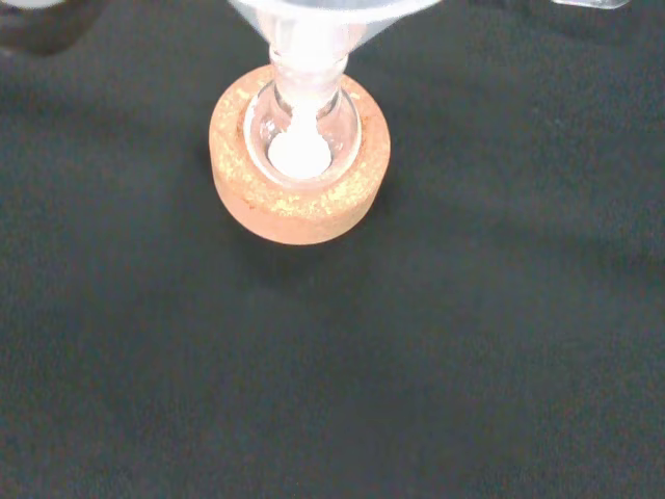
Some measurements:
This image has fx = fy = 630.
1. In this photo, does the surface at 577,294 lie less than 0.6m from the point the shot was taken from? Return a boolean.
True
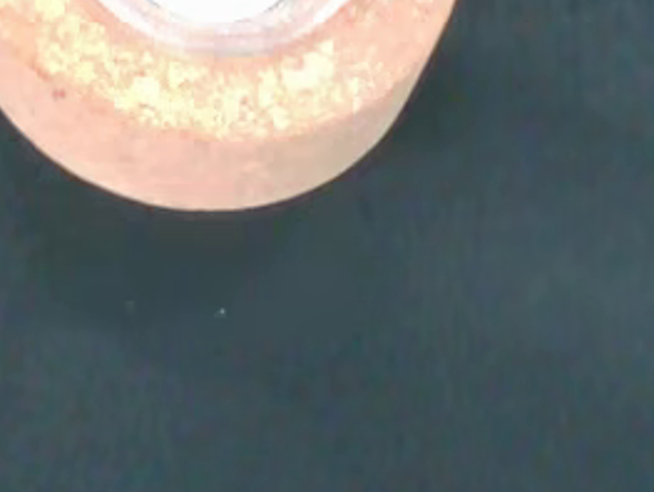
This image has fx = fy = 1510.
2. In this photo, does the surface at 376,73 lie less than 0.11m from the point the shot was taken from? Return a boolean.
False
